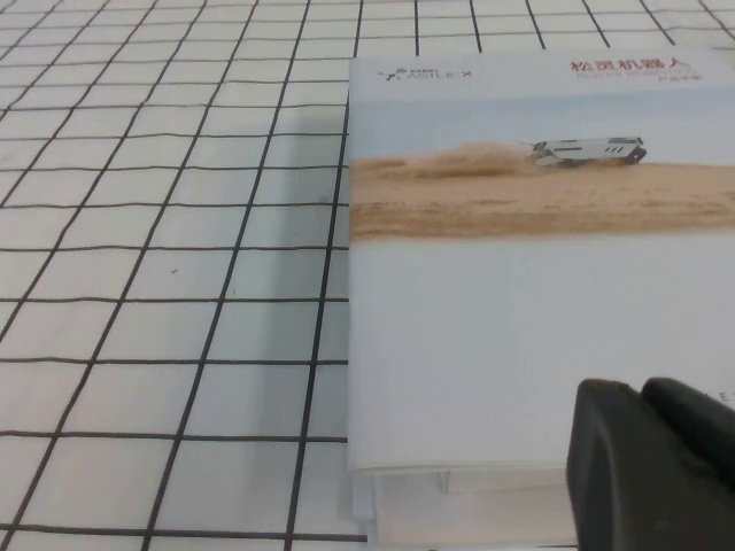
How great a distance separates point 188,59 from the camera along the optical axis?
565 mm

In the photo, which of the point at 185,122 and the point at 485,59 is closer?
the point at 485,59

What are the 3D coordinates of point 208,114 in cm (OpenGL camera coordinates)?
(-10.6, 12.0, -49.0)

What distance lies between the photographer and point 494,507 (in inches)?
9.56

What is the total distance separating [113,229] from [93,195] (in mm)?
41

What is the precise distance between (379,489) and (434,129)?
7.45 inches

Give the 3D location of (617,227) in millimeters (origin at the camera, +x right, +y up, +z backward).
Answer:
(105, 23, -286)

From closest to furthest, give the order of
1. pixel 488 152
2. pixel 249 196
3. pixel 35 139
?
pixel 488 152
pixel 249 196
pixel 35 139

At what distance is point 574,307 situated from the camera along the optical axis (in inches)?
9.92

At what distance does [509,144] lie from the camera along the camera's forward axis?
1.117 ft

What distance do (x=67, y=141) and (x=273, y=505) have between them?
12.86 inches

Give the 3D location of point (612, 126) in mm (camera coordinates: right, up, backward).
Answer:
(125, 79, -348)

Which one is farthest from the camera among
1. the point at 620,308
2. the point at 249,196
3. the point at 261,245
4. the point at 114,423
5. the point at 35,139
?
the point at 35,139

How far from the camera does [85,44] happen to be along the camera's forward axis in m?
0.60

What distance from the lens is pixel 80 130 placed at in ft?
1.58

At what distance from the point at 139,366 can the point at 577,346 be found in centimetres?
18.6

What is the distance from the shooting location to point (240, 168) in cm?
43.2

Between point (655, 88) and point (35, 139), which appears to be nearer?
point (655, 88)

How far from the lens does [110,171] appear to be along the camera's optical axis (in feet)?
1.44

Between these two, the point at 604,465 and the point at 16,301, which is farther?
the point at 16,301

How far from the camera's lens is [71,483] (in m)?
0.26

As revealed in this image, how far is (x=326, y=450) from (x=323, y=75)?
1.123 feet

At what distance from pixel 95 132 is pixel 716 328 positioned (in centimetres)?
40.3
